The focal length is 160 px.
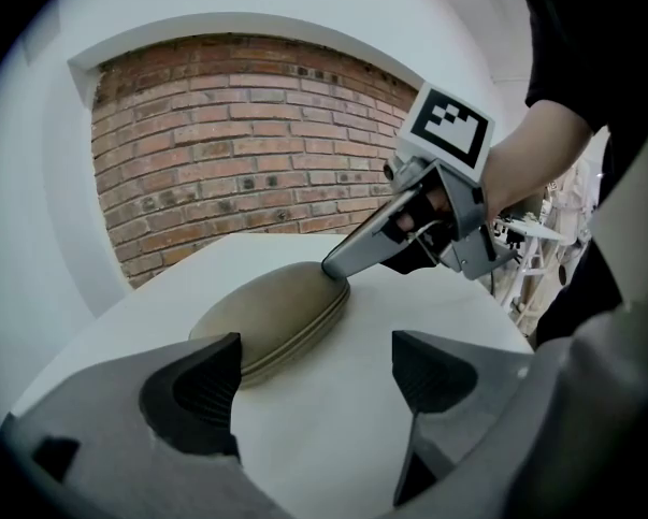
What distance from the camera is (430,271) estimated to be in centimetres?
24.8

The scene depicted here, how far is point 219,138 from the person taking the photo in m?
0.362

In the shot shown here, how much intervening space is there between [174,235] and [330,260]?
1.772ft

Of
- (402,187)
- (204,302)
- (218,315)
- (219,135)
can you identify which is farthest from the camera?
(219,135)

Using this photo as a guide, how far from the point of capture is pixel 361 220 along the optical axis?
2.436 ft

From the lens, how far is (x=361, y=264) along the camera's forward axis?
0.439ft

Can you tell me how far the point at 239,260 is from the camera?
30.7 cm

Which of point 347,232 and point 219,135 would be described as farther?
point 347,232

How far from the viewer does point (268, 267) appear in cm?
28.2

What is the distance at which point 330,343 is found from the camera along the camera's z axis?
0.477ft

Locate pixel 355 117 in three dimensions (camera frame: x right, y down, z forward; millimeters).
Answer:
(131, -583, 534)

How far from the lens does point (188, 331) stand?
147 mm

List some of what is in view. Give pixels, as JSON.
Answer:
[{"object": "glasses case", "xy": [273, 321]}]

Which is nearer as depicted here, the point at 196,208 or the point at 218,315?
the point at 218,315

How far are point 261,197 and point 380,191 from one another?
0.558 m

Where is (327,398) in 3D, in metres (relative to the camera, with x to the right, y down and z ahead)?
(0.003, 0.104, 0.100)

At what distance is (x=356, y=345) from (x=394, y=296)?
0.092m

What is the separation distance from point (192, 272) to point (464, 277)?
49.4 cm
